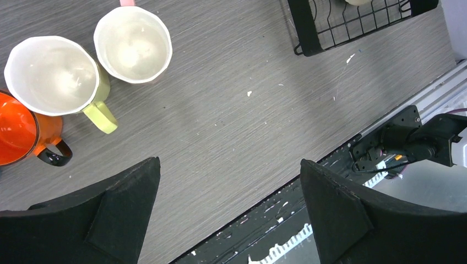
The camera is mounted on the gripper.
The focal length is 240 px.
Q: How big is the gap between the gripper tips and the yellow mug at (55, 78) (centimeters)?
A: 22.7
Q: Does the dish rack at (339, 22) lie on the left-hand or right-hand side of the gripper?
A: right
